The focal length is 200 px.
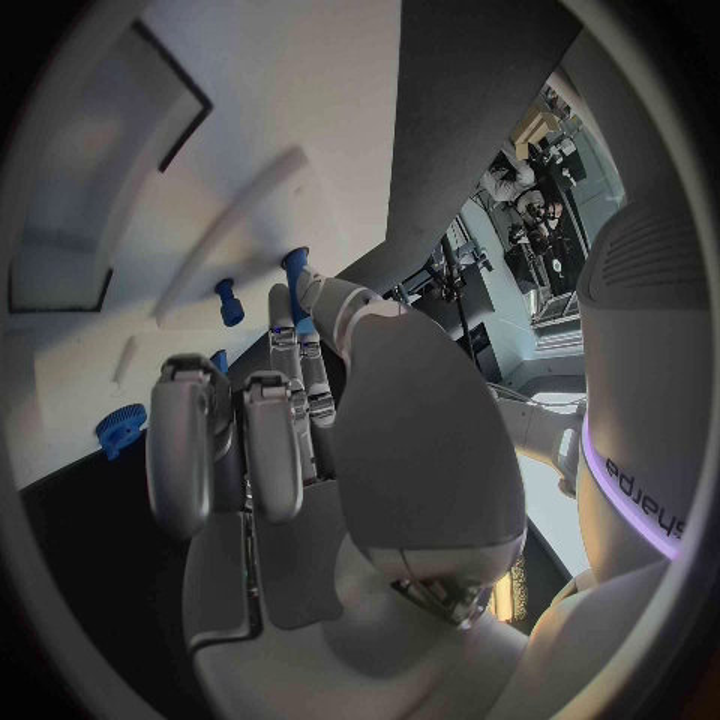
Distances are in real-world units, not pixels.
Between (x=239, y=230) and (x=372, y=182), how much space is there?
0.087m

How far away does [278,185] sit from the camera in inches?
2.75

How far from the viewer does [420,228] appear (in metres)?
0.264

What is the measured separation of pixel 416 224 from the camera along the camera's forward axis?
239 millimetres

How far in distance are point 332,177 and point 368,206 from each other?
0.172 ft

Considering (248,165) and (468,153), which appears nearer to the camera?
(248,165)

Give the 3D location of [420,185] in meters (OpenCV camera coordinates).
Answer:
(0.062, -0.131, 0.156)

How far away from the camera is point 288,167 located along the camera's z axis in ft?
0.222

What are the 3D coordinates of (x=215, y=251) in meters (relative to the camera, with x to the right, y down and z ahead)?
(-0.065, -0.041, 0.076)

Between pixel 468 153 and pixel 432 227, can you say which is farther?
pixel 432 227

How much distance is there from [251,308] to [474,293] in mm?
1528

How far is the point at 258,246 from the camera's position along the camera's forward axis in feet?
0.311

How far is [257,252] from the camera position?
3.85 inches

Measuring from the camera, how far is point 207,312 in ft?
0.364

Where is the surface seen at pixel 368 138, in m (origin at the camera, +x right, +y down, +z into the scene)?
(0.007, -0.090, 0.079)

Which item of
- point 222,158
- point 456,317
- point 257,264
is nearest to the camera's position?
point 222,158

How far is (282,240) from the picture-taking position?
0.342 feet

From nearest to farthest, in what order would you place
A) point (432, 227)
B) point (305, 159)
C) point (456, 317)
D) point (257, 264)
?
point (305, 159) < point (257, 264) < point (432, 227) < point (456, 317)

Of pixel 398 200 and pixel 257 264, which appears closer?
pixel 257 264

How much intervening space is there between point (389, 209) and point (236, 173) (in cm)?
14.7

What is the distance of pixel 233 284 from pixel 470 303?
1.534 m

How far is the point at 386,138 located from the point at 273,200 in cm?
6.7

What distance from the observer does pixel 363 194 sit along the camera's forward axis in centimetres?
12.0
